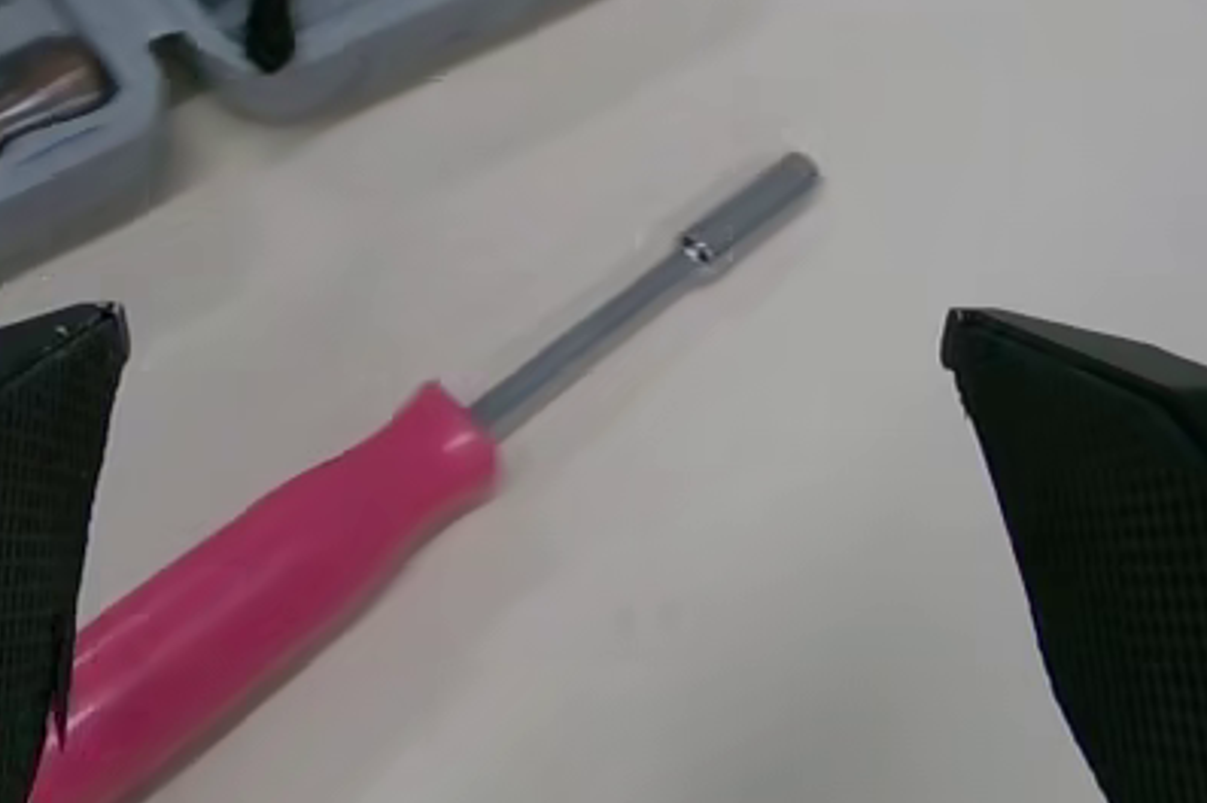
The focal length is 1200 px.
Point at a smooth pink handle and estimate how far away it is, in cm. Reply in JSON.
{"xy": [220, 622], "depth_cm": 16.7}
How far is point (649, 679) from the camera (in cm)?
18.2
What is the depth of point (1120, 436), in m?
0.078
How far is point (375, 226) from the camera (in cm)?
22.5
